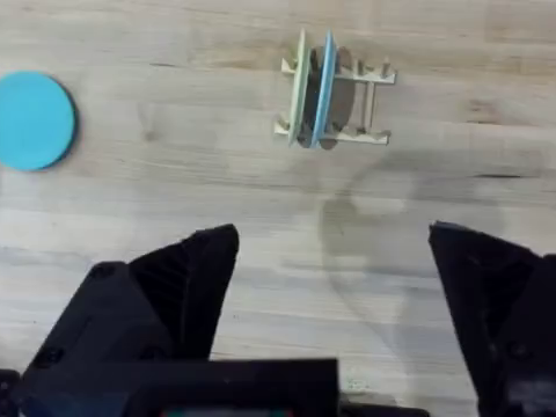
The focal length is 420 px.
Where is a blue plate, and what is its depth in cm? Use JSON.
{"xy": [26, 111], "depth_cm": 49.8}
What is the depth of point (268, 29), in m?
0.485
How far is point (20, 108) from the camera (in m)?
0.498
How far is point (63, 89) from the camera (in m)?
0.495
